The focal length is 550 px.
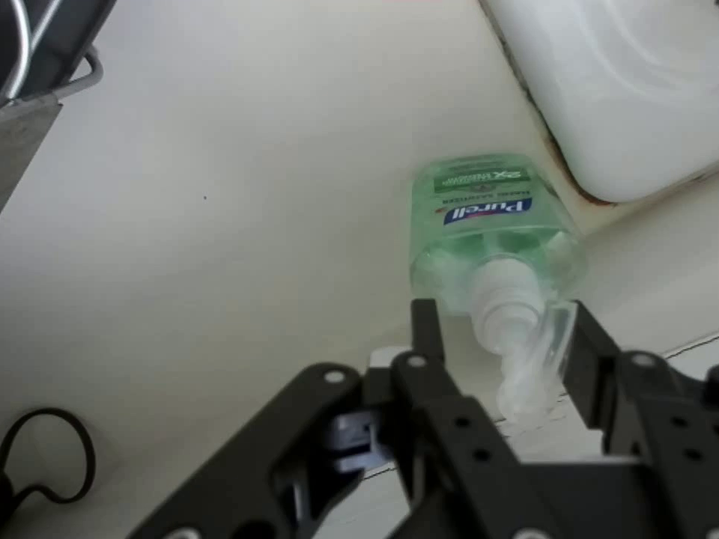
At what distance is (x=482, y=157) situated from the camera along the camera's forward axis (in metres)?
0.289

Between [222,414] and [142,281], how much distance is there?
4.57 inches

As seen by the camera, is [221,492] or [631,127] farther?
[631,127]

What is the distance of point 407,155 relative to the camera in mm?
299

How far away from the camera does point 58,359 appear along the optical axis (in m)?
0.398

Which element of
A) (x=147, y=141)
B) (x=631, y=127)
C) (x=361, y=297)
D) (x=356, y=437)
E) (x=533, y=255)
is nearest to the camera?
(x=356, y=437)

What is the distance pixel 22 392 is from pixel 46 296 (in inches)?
3.77

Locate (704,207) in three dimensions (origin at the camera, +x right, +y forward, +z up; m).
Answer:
(0.180, 0.276, 0.032)

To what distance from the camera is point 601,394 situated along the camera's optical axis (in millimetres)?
130

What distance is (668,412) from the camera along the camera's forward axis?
9.6 centimetres

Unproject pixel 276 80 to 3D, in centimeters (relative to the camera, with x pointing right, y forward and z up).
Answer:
(-4.2, 28.6, 9.7)

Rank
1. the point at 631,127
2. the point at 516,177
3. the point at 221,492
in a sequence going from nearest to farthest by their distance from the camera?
the point at 221,492
the point at 516,177
the point at 631,127

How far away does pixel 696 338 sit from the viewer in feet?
0.807

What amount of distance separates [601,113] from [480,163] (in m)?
0.065

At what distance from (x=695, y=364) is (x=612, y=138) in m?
0.118

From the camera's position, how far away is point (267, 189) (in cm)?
31.7

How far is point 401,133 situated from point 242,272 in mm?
132

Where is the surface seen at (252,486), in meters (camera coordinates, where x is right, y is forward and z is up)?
(-0.017, 0.089, -0.035)

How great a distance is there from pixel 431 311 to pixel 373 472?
181 mm

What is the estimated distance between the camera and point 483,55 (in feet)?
0.883

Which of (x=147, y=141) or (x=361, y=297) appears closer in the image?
(x=147, y=141)

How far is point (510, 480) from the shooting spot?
7.9cm

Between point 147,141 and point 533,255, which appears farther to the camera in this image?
point 147,141
